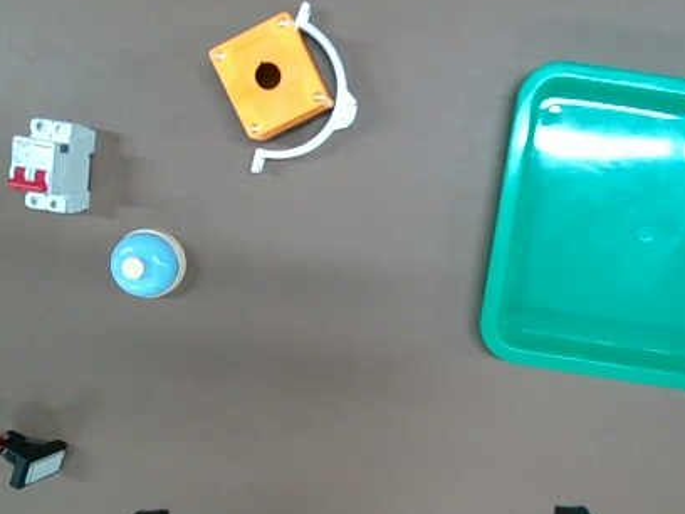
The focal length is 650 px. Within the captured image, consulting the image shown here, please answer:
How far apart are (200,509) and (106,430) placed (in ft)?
0.398

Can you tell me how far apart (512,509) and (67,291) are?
1.566 feet

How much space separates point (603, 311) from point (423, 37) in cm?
29.4

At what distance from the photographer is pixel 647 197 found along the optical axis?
0.558 metres

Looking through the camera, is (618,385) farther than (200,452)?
No

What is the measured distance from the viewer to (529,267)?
57.9 centimetres

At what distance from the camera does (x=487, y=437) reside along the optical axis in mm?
604

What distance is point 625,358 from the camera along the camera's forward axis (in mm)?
562

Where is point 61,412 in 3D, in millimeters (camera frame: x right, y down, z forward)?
(-276, 154, 661)

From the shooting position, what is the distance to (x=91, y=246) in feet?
2.091

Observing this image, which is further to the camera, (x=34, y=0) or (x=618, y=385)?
(x=34, y=0)

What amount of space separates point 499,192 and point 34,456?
0.498 m

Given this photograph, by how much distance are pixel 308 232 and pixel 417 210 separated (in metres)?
0.102

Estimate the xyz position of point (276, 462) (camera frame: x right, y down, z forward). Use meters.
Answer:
(-0.064, 0.201, 0.636)

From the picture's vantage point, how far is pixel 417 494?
2.033 feet

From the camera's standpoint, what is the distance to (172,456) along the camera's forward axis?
65.0cm

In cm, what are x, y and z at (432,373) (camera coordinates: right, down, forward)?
(8.5, 11.0, 60.5)

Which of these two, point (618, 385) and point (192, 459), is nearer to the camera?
point (618, 385)

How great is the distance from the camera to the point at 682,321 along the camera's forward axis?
565 millimetres

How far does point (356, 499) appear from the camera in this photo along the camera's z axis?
24.76 inches

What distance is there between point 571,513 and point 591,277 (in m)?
0.474
